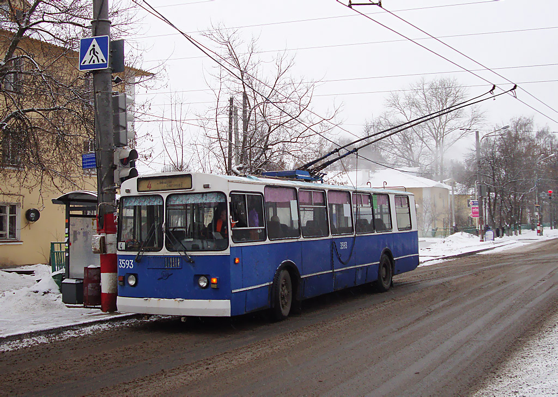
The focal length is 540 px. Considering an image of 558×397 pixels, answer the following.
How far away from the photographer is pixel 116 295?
984 cm

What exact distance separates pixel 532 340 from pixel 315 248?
4488 millimetres

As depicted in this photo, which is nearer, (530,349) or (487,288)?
(530,349)

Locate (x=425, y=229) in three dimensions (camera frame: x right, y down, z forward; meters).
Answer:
(15.36, 3.28, 56.97)

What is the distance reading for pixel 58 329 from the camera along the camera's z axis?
29.4ft

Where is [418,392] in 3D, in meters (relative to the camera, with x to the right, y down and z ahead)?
(1.46, 2.03, 5.68)

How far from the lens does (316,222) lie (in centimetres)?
1148

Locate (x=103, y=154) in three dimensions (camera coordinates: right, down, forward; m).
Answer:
(-3.33, -0.83, 10.32)

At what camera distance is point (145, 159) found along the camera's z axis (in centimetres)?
1652

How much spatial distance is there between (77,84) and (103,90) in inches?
159

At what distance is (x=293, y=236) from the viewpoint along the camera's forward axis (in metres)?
10.5

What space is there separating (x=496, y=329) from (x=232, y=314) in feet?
14.2

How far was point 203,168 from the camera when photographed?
72.3 ft

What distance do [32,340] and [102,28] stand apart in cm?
582

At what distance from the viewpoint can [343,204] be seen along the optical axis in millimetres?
12688

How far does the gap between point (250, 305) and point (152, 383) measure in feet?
10.6

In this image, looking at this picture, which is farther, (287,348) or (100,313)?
(100,313)

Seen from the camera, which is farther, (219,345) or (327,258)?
(327,258)

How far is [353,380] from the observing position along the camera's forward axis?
6113mm

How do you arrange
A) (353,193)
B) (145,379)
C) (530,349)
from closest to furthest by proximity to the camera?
(145,379) → (530,349) → (353,193)

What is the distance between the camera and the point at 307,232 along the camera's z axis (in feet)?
36.1

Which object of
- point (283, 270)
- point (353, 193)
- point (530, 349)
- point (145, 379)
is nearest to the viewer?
point (145, 379)

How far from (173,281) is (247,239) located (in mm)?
1386
